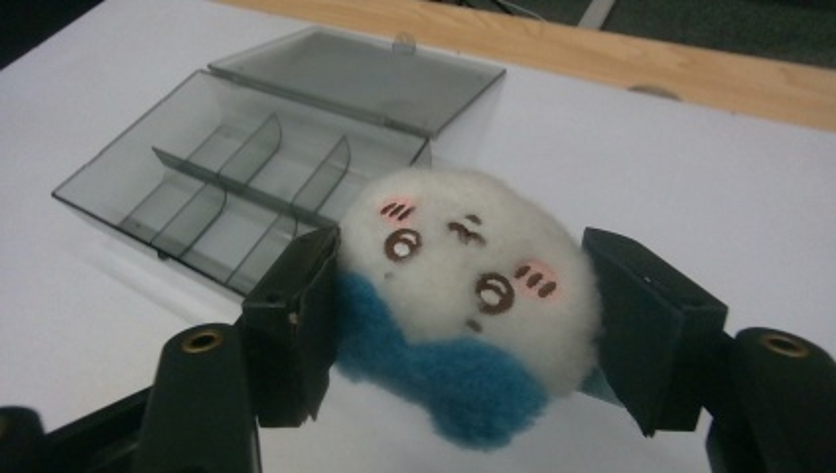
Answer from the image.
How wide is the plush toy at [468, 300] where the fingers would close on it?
53 mm.

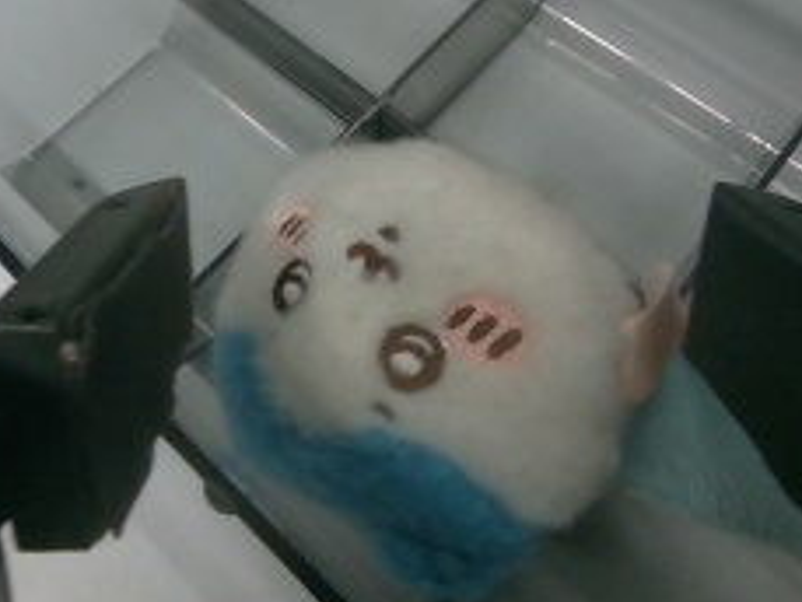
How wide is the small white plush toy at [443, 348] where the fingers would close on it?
57 mm.

